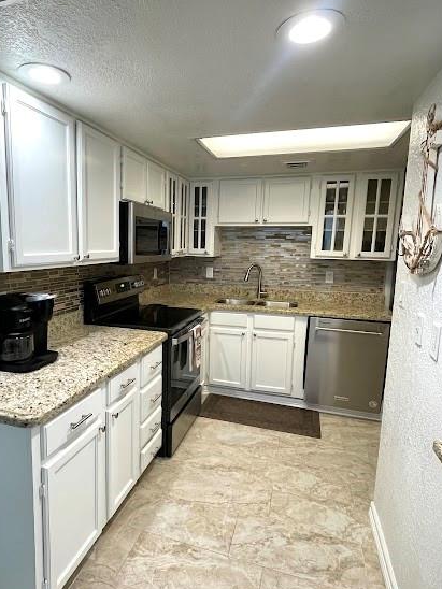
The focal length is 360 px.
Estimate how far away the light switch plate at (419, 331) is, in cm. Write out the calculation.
Opposite edges: (420, 313), (416, 347)
Real span ≈ 13.9 cm
Span in the image = √((420 − 416)² + (347 − 313)²) = 34 px
Depth = focal length × real span / span in the image = 360 × 13.9 / 34 = 147.2 cm
